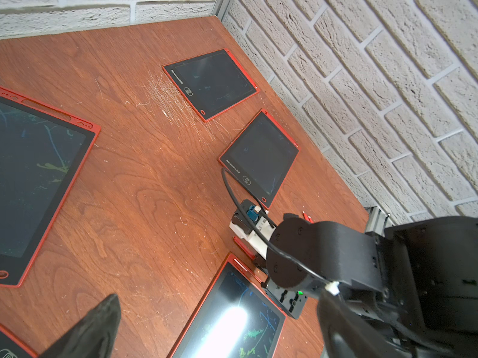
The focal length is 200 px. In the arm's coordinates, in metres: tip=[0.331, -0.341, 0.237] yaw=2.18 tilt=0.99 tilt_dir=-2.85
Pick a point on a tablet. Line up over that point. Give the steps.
Tablet: at (15, 147)
Where the gripper would land: (154, 291)
Offset right in the image ≈ -0.199 m
Offset up in the image ≈ 0.161 m
Image right, in the arm's axes = (cos(yaw), sin(yaw)) = (cos(2.18), sin(2.18)) = (-0.572, 0.820)
Image up, in the arm's axes = (-sin(yaw), cos(yaw)) = (-0.820, -0.572)
Move = offset right × image right + offset up × image up = -0.199 × (-0.572, 0.820) + 0.161 × (-0.820, -0.572) = (-0.018, -0.255) m
New position = tip + move = (0.331, -0.341) + (-0.018, -0.255) = (0.313, -0.596) m
Distance to move = √((-0.018)² + (-0.255)²) = 0.256 m
Lined up to begin with (within 0.02 m)? 0.256 ≥ 0.02, so no
